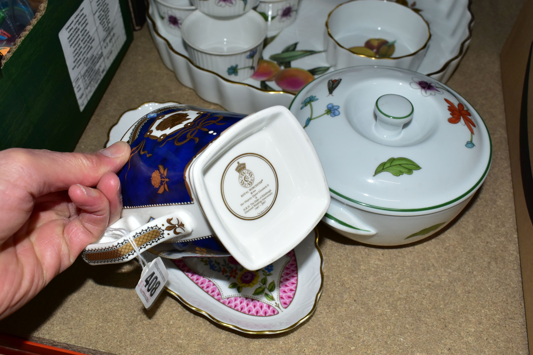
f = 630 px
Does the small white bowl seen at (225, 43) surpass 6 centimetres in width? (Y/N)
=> Y
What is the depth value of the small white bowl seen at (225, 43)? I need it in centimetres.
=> Estimated at 70.1 centimetres.
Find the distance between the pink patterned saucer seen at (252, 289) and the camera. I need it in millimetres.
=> It's about 528 millimetres away.
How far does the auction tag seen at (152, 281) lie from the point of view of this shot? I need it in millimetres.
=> Depth: 458 millimetres.
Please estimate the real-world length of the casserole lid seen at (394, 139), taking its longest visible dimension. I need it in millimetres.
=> That's around 160 millimetres.
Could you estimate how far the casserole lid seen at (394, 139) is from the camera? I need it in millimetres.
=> Its depth is about 511 millimetres.
